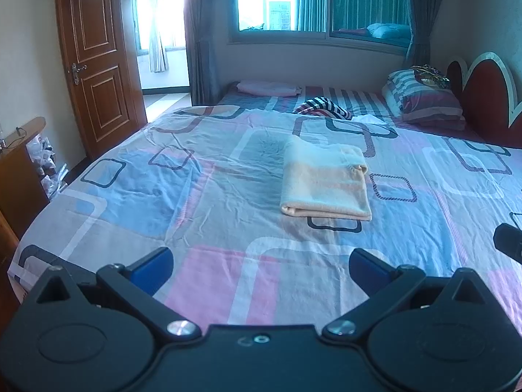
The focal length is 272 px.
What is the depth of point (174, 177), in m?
0.610
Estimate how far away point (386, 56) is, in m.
2.001
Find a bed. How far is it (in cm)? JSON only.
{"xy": [124, 172], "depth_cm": 61.2}
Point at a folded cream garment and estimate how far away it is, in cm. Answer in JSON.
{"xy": [325, 186], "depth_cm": 55.6}
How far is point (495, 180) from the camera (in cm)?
61.1
